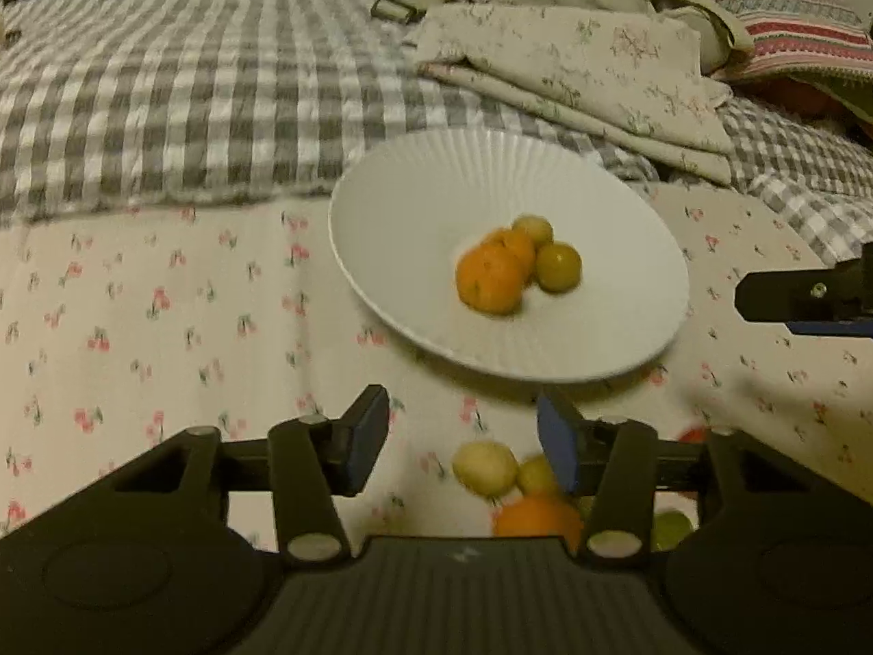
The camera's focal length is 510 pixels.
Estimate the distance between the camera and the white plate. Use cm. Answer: 31.9 cm.
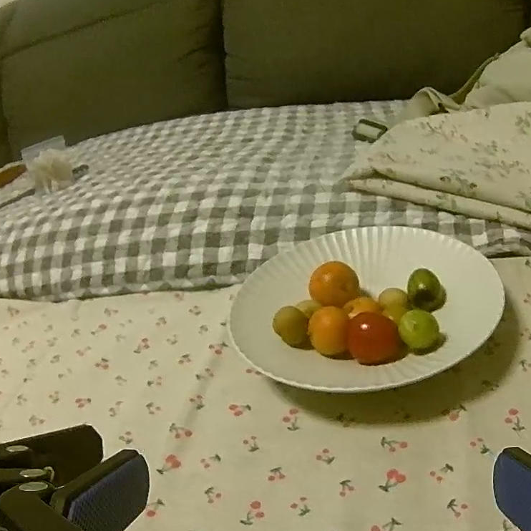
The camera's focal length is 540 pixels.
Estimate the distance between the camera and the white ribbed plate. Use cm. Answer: 47.6 cm.
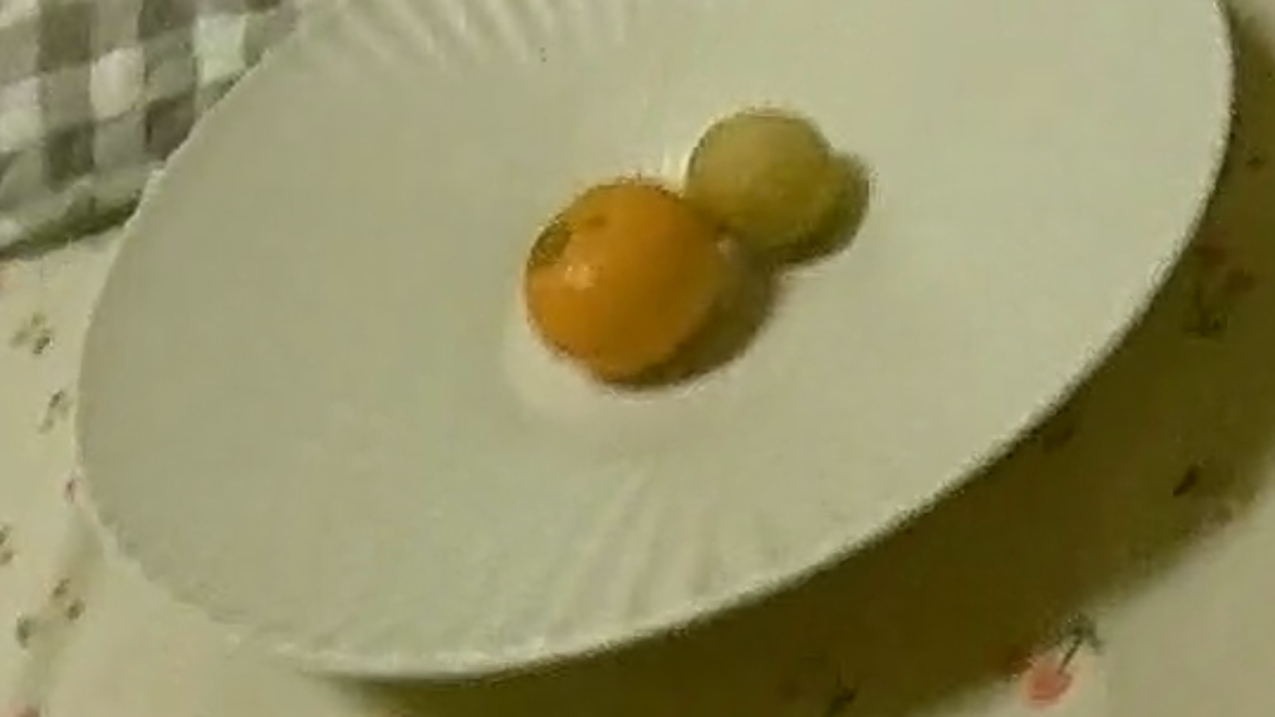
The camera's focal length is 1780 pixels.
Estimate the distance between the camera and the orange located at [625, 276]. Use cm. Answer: 30.0 cm.
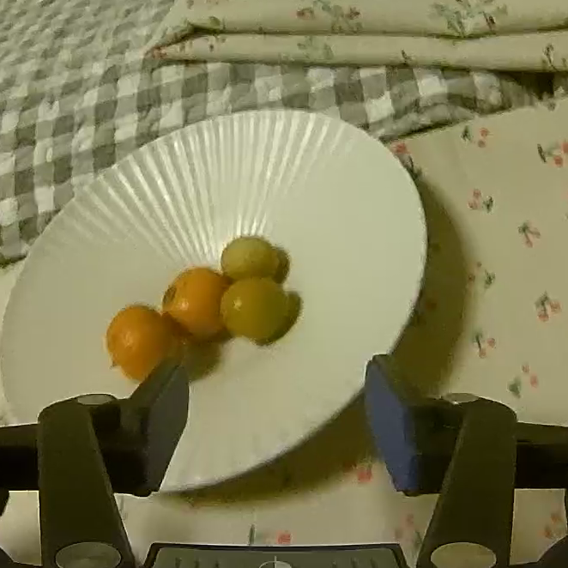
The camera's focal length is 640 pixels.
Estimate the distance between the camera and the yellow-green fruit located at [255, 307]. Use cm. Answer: 27.6 cm.
